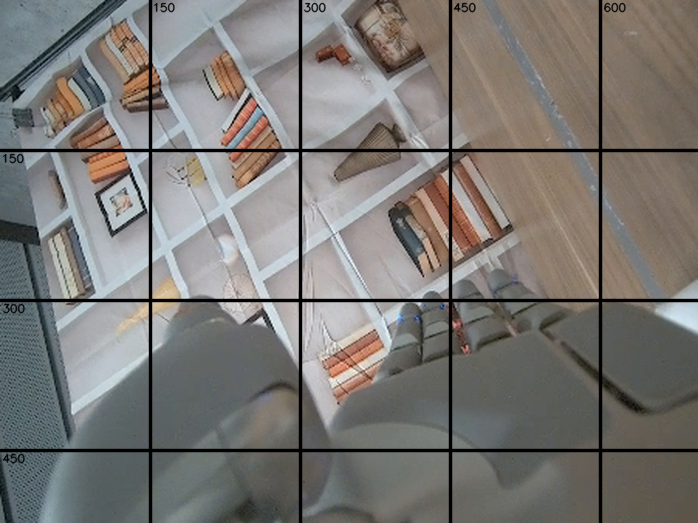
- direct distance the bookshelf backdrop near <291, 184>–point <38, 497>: 132cm
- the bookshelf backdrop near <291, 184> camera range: 65cm
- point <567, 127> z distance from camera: 26cm
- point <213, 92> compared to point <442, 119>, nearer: Point <442, 119>
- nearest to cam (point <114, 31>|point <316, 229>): Point <316, 229>
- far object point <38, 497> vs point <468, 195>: Point <38, 497>
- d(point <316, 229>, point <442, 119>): 28cm
